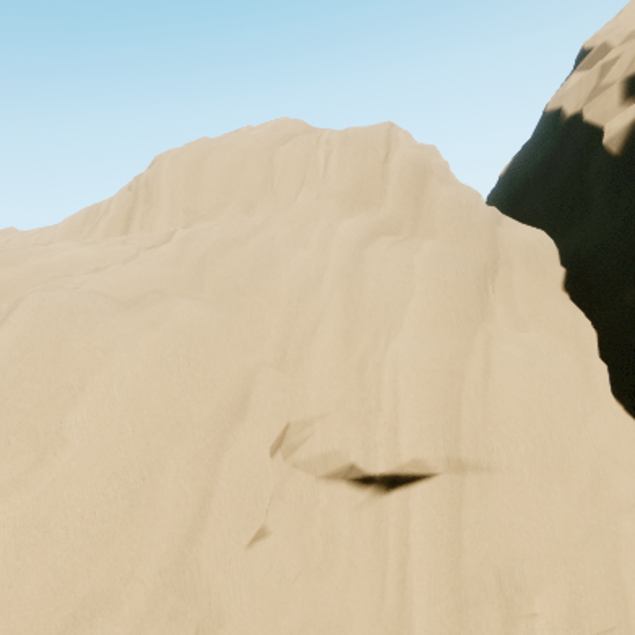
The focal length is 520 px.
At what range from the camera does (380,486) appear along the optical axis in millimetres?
8731

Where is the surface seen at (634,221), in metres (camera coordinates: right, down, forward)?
(6.31, -1.97, 10.48)

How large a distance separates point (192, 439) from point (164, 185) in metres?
7.44

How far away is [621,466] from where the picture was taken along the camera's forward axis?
9.25 metres

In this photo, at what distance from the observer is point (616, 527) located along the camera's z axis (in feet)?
27.4

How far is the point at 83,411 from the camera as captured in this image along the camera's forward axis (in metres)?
6.65

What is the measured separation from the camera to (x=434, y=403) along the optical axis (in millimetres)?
8542

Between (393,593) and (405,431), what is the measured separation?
7.75ft

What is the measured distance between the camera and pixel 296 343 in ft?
29.3

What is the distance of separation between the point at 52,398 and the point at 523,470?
22.6 feet

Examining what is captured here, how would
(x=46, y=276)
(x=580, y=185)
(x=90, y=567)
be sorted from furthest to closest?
1. (x=580, y=185)
2. (x=46, y=276)
3. (x=90, y=567)

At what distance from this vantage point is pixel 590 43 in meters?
15.5

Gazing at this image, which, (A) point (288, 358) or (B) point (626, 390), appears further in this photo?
(B) point (626, 390)

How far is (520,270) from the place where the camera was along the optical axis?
1129 centimetres

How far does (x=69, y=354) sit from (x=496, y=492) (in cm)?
654

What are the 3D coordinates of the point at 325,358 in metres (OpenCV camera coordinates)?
(0.12, 0.64, 8.92)

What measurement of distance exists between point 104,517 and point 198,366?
7.58ft

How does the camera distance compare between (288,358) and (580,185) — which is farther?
(580,185)

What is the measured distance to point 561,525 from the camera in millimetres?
8292

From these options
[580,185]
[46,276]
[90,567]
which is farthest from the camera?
[580,185]

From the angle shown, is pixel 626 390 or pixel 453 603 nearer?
pixel 453 603

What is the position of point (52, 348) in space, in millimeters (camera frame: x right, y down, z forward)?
(-3531, 381, 6868)

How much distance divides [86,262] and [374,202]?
6.15 meters
